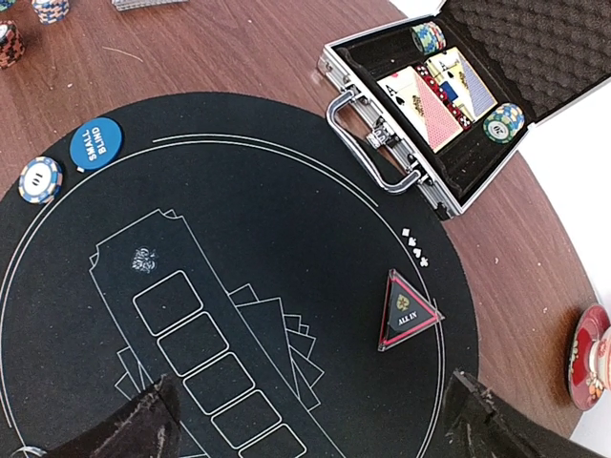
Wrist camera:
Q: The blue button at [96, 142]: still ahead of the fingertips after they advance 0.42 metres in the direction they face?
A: No
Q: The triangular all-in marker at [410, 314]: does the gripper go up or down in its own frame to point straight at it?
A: For pointing at the triangular all-in marker at [410, 314], the required vertical shift in the gripper's own frame is down.
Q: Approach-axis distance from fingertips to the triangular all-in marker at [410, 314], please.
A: Approximately 0.15 metres.
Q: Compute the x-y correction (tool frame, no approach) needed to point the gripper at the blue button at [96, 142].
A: It needs 0.18 metres to the left and 0.06 metres up.
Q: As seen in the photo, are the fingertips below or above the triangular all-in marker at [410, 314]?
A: In the photo, the fingertips are below the triangular all-in marker at [410, 314].
